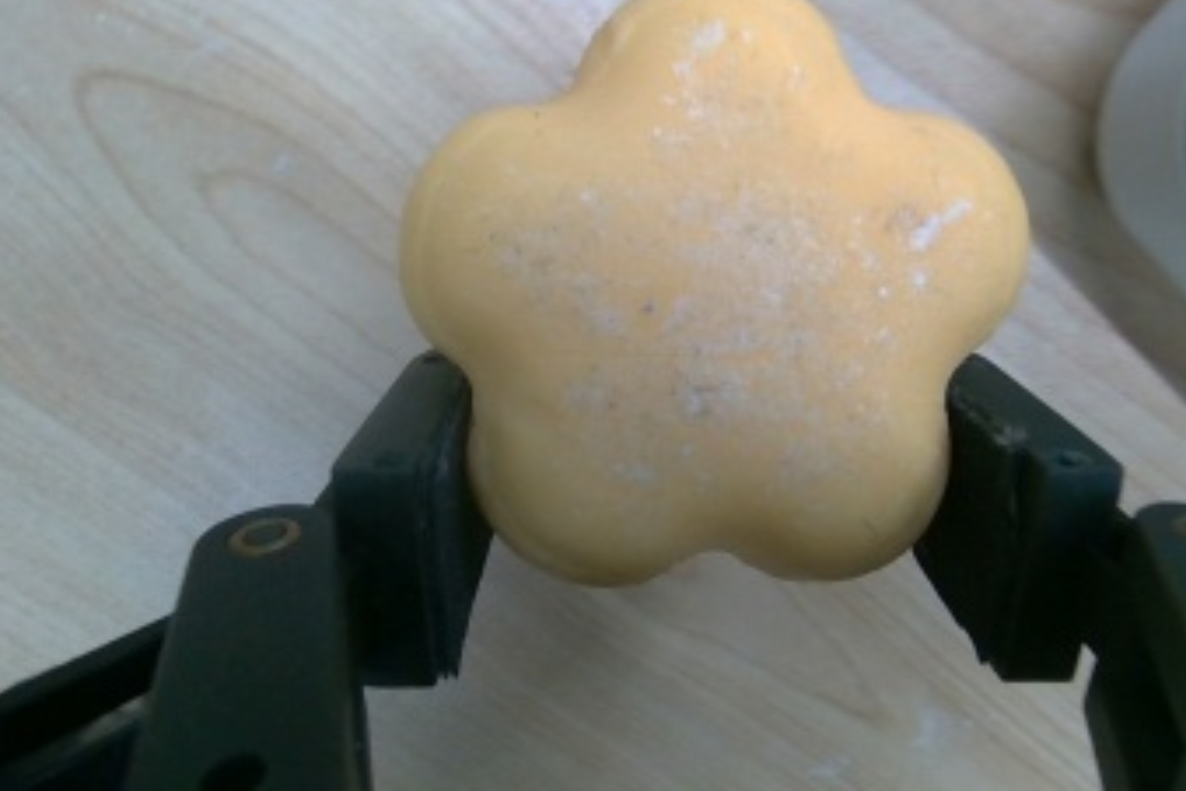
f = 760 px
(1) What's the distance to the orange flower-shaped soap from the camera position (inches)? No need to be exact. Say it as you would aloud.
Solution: three inches
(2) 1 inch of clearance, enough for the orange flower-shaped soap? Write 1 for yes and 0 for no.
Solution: 0
